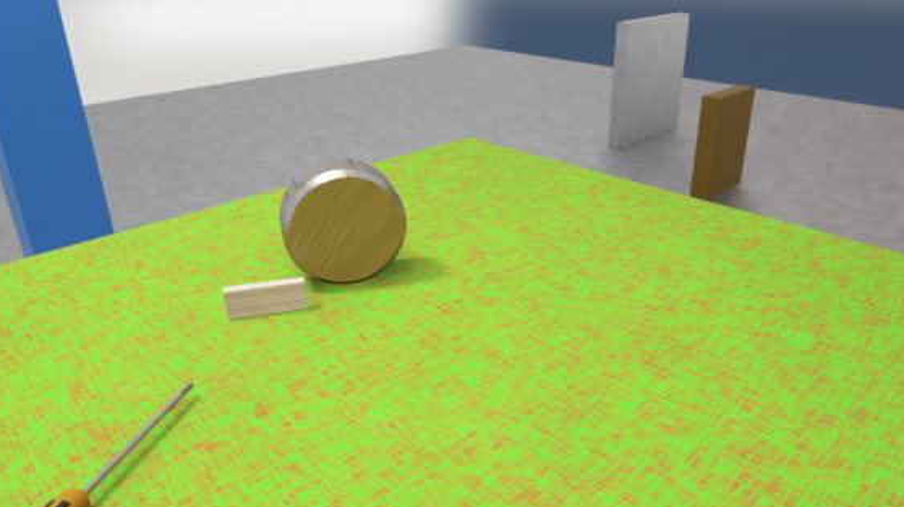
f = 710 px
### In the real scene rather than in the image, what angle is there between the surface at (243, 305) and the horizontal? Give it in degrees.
90 degrees

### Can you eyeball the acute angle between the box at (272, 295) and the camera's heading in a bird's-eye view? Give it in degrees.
76 degrees

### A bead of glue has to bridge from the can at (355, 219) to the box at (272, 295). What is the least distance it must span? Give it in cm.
1.8cm

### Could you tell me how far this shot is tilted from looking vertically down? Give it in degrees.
65 degrees

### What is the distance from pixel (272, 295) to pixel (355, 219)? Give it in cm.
7.4cm

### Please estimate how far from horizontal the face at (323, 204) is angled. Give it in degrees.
90 degrees

